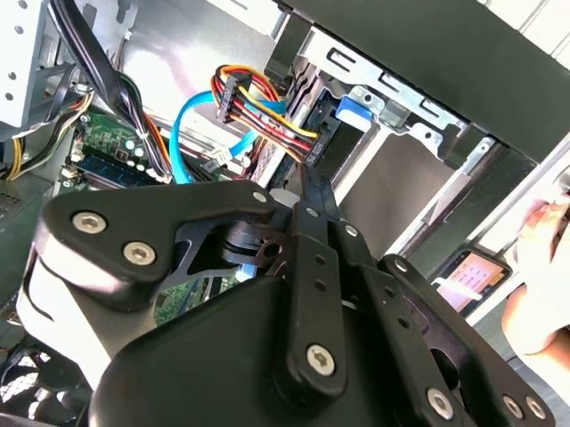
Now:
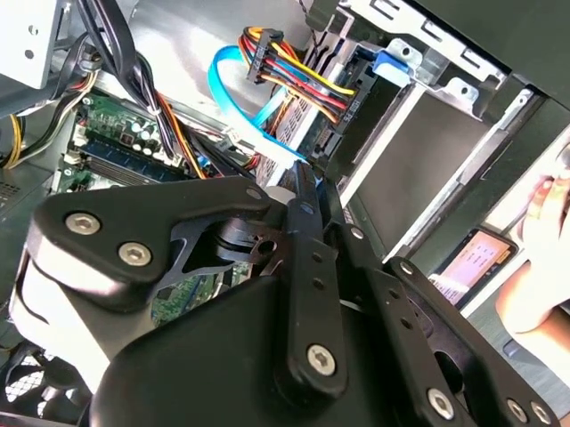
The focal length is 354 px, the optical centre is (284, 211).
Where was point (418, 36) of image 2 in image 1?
[375, 87]
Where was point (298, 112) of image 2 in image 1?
[273, 146]
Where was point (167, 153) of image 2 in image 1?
[157, 172]
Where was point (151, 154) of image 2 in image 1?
[144, 170]
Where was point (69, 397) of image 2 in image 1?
[60, 399]
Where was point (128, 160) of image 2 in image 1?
[122, 176]
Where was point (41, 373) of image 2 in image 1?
[35, 374]
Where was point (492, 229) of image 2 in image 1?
[486, 252]
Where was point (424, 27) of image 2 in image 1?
[381, 78]
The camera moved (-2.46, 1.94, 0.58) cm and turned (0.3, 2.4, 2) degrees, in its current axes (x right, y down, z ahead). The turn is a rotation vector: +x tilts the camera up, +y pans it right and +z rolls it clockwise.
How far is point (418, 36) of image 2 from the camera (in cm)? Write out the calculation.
Match in image 1: (375, 87)
Lens distortion: small
Corrected for the turn = (375, 87) rotated by (-0.3, -2.4, -2) degrees = (355, 87)
Disparity in x = 355 - 418 = -63 px
Pixels from centre = 355 - 284 = 71 px
Depth = (focal length · move right - pixels from centre · move ahead) / disparity = (354 · (-2.46) - 71 · 0.58) / (-63) = (-870.84 - 41.18) / (-63) = -912.02 / (-63) = 14.5 cm
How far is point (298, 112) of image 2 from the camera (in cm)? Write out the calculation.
Match in image 1: (273, 146)
Lens distortion: small
Corrected for the turn = (273, 146) rotated by (-0.3, -2.4, -2) degrees = (256, 148)
Disparity in x = 256 - 298 = -42 px
Pixels from centre = 256 - 284 = -28 px
Depth = (focal length · move right - pixels from centre · move ahead) / disparity = (354 · (-2.46) - (-28) · 0.58) / (-42) = (-870.84 - (-16.24)) / (-42) = -854.6 / (-42) = 20.3 cm
